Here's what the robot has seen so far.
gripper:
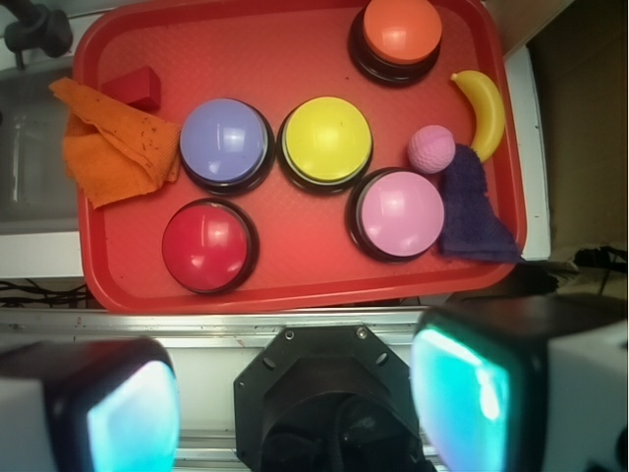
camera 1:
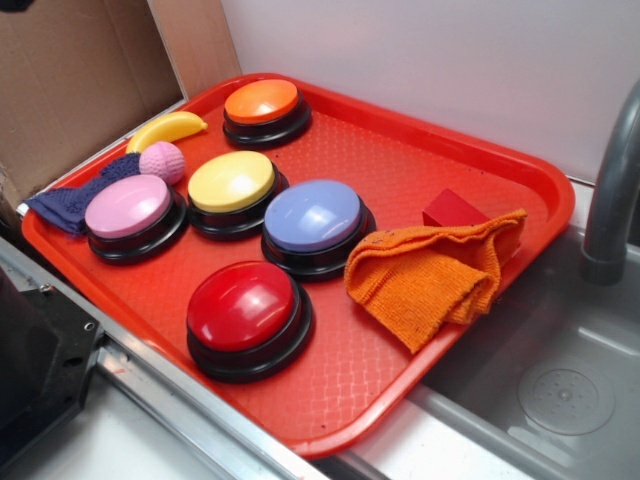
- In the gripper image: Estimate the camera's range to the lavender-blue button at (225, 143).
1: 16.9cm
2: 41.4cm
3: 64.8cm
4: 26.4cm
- 4
